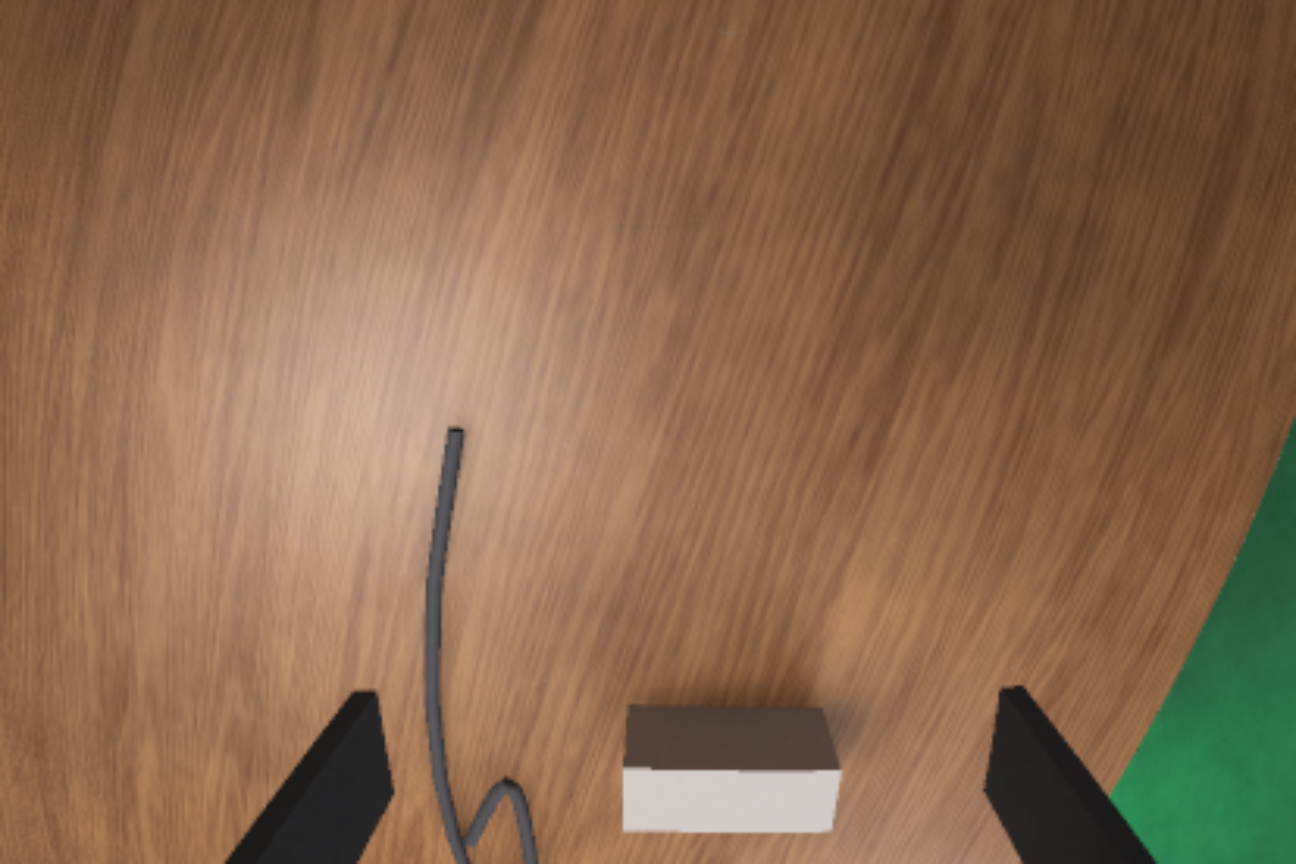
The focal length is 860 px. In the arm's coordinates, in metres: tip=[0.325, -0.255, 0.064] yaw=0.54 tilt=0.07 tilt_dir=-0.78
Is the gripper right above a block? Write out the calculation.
Block: pixel (727, 771)
Spot straight below the gripper: (679, 485)
Error right in the image ≈ 0.014 m
Error up in the image ≈ -0.087 m
Image right, in the arm's axes = (cos(yaw), sin(yaw)) = (cos(0.54), sin(0.54)) = (0.858, 0.514)
Image up, in the arm's axes = (-sin(yaw), cos(yaw)) = (-0.514, 0.858)
Move = error right * image right + error up * image up = 0.014 * (0.858, 0.514) + (-0.087) * (-0.514, 0.858) = (0.057, -0.067) m
New position = tip + move = (0.325, -0.255) + (0.057, -0.067) = (0.382, -0.322) m
Length of the move = sqrt(0.057^2 + (-0.067)^2) = 0.088 m
Lined up (within 0.02 m)? 0.088 >= 0.02, so no
